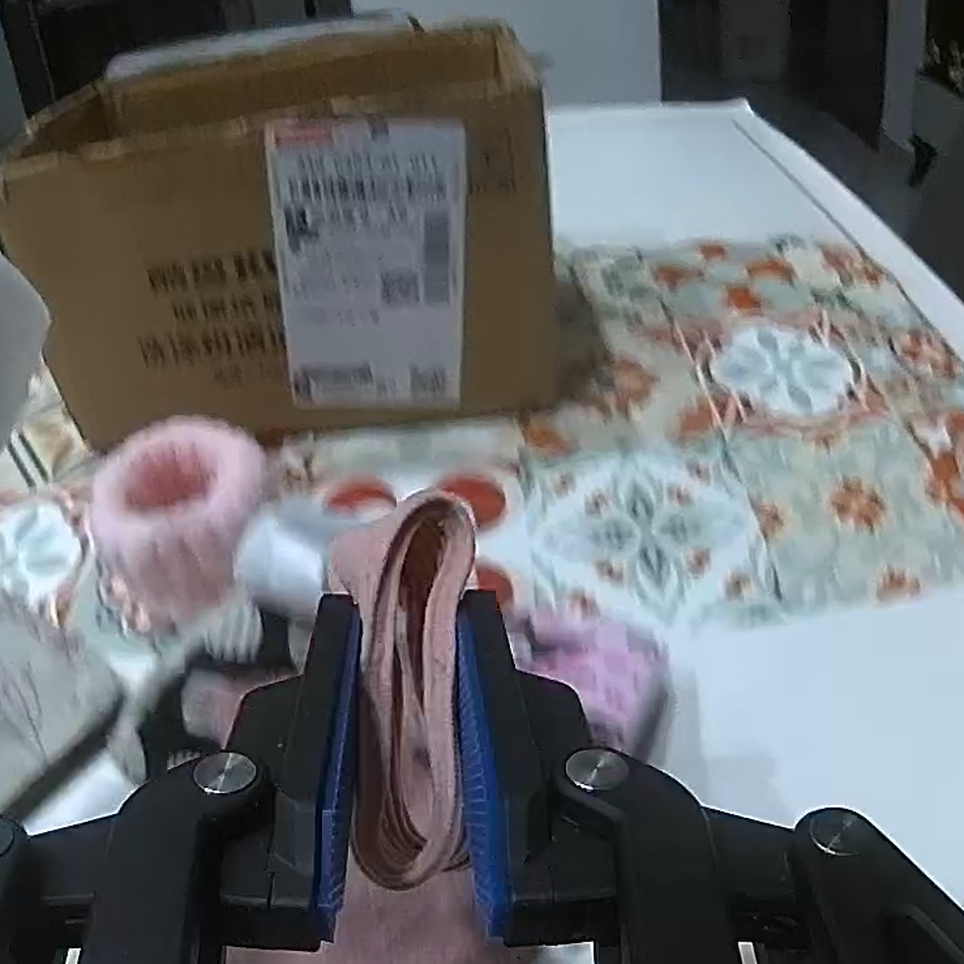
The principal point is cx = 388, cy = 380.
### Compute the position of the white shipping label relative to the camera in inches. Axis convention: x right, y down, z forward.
-0.5, -3.0, 11.5

